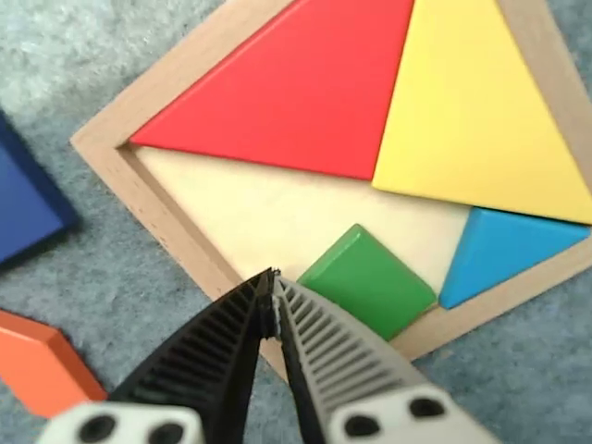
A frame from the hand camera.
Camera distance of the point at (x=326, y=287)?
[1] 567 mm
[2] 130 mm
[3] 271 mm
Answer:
[2]
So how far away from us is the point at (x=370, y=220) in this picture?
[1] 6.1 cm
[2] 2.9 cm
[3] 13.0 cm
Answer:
[3]
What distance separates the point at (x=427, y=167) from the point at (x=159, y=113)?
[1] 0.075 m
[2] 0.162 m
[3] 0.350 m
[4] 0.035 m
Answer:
[1]
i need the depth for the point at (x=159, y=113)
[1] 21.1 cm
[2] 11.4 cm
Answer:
[2]
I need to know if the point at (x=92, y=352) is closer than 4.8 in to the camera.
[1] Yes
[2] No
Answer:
[2]
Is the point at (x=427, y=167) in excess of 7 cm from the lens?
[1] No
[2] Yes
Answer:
[2]
